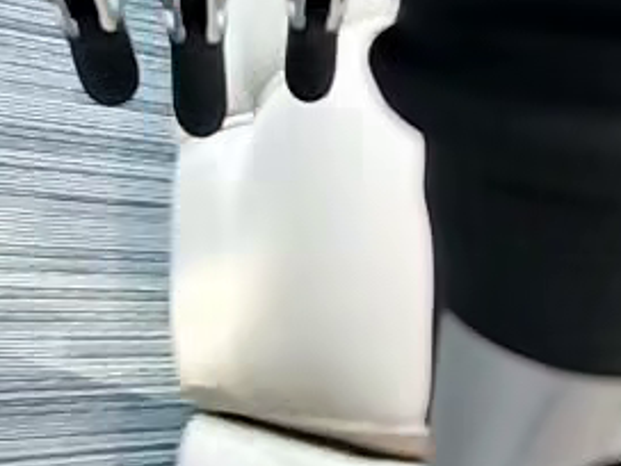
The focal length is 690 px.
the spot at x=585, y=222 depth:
62 mm
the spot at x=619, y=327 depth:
68 mm
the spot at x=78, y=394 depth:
604 mm
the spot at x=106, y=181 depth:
637 mm
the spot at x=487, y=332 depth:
73 mm
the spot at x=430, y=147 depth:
68 mm
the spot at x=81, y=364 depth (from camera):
608 mm
